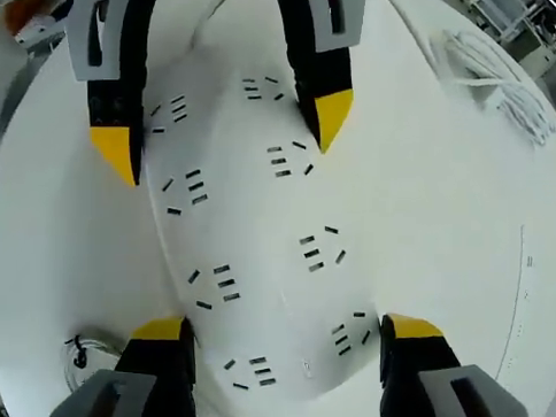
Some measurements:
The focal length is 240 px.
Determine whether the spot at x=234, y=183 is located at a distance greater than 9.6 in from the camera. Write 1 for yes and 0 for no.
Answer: 0
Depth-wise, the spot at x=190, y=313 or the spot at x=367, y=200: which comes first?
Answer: the spot at x=190, y=313
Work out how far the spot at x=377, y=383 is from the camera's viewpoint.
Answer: roughly 4.9 in
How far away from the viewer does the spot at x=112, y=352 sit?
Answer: roughly 4.0 in
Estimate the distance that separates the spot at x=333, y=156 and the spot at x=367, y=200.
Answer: roughly 1.4 in
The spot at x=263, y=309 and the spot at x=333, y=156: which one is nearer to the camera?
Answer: the spot at x=263, y=309
